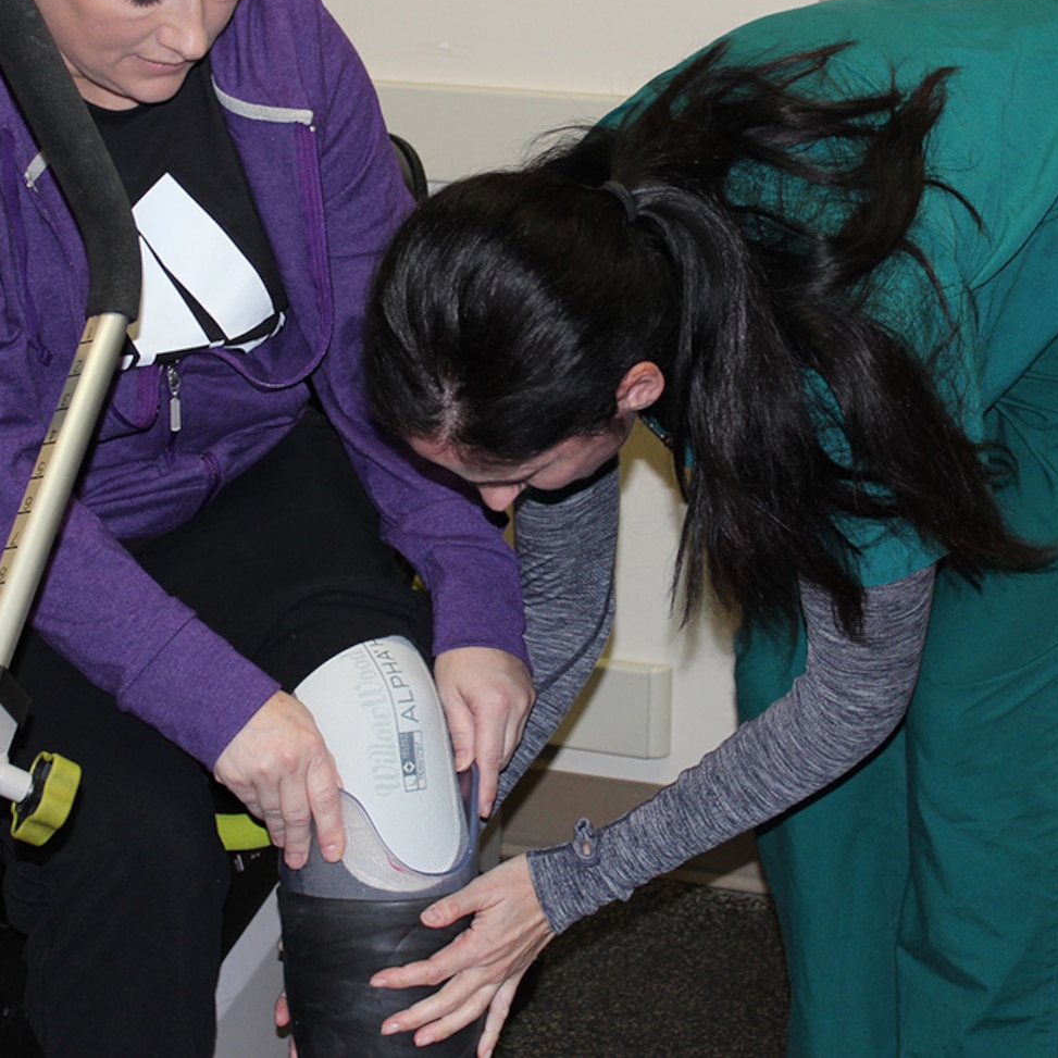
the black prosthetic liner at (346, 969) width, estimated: 14 cm.
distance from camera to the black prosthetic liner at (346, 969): 204 cm.
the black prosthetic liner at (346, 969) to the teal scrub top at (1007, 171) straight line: 71 cm.
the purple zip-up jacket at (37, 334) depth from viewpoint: 218 cm.
